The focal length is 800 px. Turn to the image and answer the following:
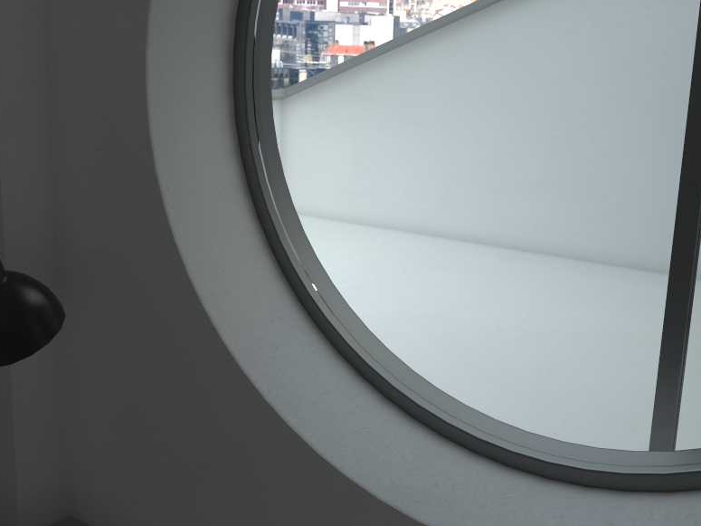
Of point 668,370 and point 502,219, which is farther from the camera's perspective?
point 502,219

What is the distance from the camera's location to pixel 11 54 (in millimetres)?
1580

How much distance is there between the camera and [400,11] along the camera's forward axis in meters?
31.4

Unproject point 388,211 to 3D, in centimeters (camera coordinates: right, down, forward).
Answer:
(104, -142, 2191)

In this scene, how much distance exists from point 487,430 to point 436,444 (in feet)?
56.7

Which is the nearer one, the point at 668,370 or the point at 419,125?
the point at 668,370

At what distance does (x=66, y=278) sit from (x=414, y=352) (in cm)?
1843

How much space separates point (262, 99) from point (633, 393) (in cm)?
1103

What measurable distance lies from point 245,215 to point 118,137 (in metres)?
0.32

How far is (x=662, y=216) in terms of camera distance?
20.2m

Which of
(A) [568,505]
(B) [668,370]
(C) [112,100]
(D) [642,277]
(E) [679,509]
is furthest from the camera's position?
(D) [642,277]

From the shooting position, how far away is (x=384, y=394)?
5.61 feet

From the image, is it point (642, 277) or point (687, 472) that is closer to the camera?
point (687, 472)

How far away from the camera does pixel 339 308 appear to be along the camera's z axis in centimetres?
1908

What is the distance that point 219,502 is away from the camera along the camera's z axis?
1.66m

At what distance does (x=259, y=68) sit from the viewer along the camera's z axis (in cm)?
1862

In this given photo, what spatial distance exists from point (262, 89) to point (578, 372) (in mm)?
10064

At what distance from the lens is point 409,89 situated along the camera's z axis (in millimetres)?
21463

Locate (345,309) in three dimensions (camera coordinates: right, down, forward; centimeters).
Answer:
(-13, 108, 1909)

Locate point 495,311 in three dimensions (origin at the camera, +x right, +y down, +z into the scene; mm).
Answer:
(3650, 1221, 20327)

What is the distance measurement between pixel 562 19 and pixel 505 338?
8.28 metres

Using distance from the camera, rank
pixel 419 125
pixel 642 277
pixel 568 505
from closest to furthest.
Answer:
pixel 568 505
pixel 642 277
pixel 419 125

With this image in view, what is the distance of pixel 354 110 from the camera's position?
21730 mm
